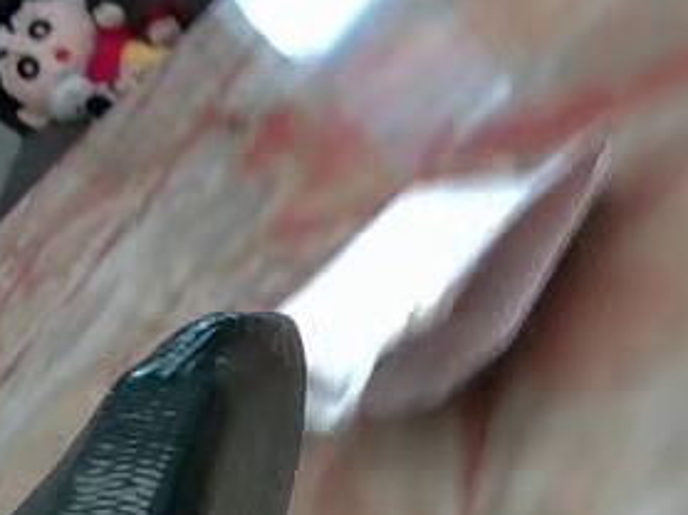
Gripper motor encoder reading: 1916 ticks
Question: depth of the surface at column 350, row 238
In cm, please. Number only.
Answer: 37.9

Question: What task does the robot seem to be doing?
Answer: It seems to be reaching for or moving a flat, shiny item on a patterned surface.

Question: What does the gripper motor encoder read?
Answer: The gripper motor encoder reads 1916 ticks.

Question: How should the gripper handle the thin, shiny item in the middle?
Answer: Grip it gently by an edge, since it looks thin and could bend or crease.

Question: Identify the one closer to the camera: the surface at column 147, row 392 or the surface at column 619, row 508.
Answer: surface at column 147, row 392

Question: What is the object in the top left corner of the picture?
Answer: It is a plush toy of a cartoon character with big round eyes.

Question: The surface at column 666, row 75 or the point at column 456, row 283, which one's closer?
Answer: point at column 456, row 283

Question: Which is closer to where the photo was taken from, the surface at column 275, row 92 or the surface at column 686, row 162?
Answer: surface at column 686, row 162

